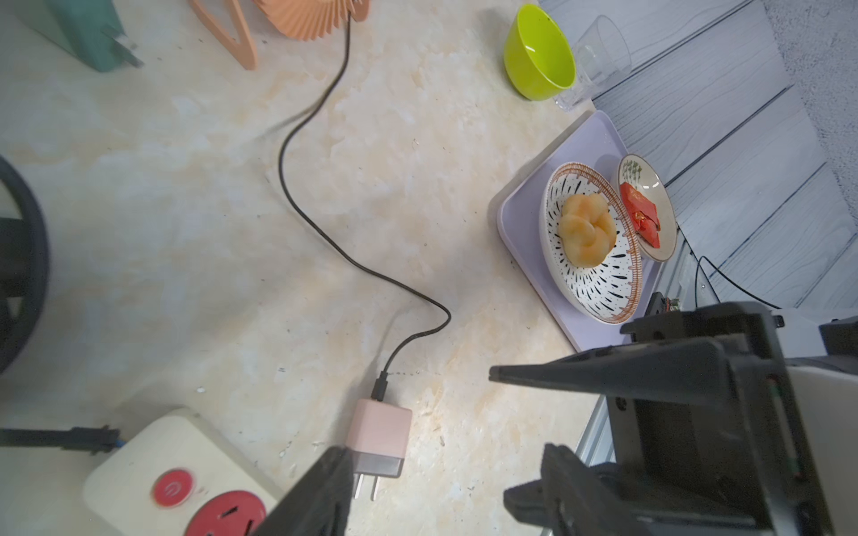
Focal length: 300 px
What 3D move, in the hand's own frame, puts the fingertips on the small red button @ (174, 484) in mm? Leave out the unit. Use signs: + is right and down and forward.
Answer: -133, 65, 29
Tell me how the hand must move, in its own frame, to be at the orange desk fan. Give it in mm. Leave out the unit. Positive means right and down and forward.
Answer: -99, -151, 221
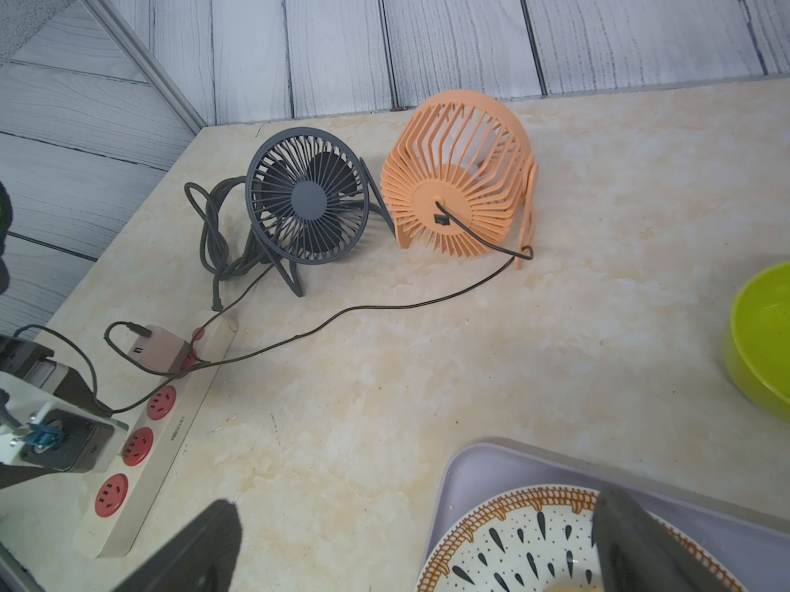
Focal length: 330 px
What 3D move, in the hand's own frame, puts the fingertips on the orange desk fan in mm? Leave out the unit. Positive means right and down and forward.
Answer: 50, -71, 257
